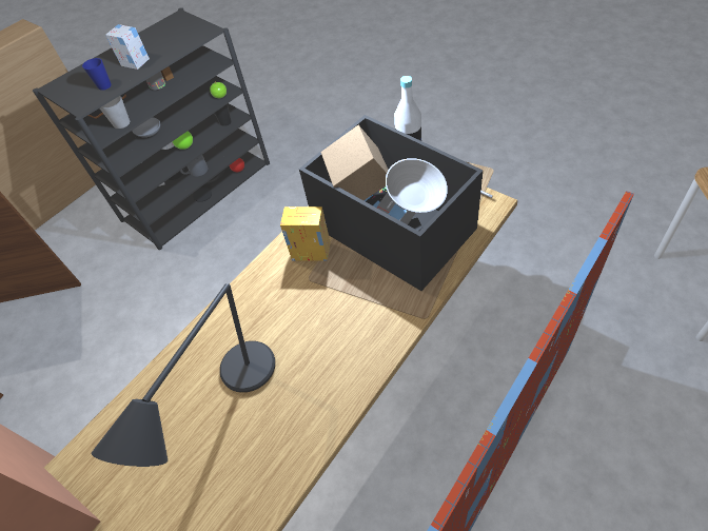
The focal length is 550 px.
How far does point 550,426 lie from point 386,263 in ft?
2.828

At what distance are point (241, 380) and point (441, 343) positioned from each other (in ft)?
3.062

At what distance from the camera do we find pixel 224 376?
4.296ft

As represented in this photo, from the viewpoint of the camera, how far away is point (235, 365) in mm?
1324

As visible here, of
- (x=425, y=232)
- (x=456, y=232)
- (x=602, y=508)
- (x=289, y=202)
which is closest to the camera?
(x=425, y=232)

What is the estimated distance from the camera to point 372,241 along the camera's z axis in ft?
4.608

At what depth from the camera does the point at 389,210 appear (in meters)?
1.469

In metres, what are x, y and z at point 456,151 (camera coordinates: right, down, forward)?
(0.496, -0.553, 2.638)

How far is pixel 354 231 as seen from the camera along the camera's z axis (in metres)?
1.432

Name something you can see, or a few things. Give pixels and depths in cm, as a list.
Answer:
- box (306,233): 141.4 cm
- bowl (416,185): 140.3 cm

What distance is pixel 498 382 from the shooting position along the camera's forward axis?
1908 millimetres

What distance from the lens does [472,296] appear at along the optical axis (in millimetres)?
2134

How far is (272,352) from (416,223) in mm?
501

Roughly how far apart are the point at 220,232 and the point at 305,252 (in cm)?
110.9

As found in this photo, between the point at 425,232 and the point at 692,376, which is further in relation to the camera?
the point at 692,376

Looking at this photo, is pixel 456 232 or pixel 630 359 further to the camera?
pixel 630 359

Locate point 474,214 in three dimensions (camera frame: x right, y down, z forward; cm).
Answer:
(31.9, -13.6, 144.0)

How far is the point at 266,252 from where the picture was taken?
1.546m
